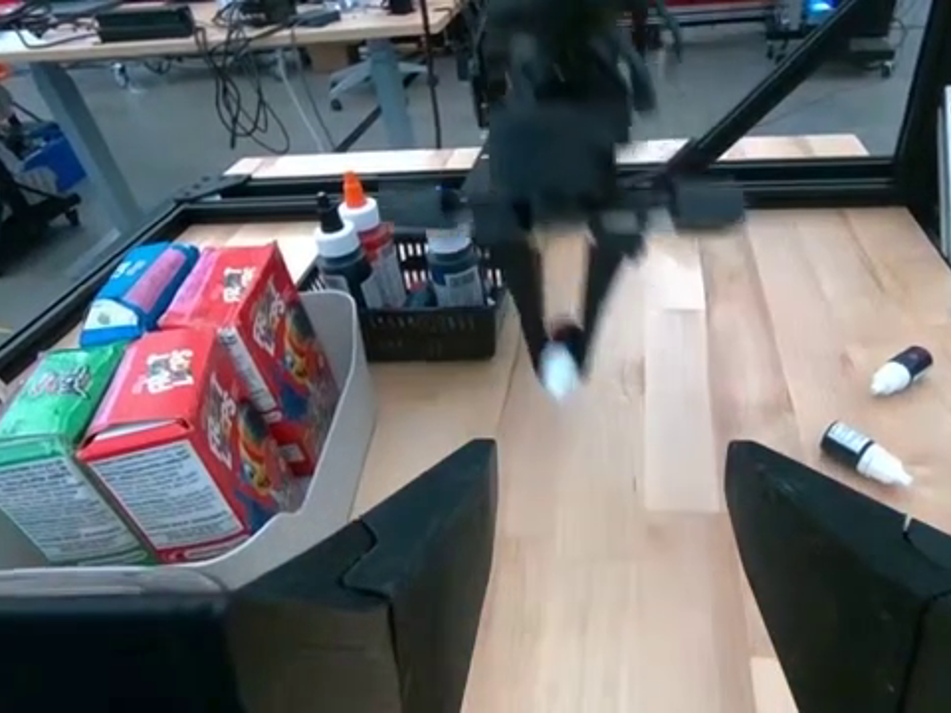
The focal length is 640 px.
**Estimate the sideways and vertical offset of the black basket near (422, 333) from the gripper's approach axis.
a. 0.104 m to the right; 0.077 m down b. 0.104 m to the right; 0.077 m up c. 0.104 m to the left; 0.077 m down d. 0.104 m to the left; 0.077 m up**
c. 0.104 m to the left; 0.077 m down

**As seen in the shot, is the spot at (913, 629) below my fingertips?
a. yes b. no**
a. yes

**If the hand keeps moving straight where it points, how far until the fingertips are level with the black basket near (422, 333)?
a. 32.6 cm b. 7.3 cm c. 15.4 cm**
a. 32.6 cm

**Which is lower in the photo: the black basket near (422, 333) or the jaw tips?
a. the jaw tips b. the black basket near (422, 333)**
a. the jaw tips

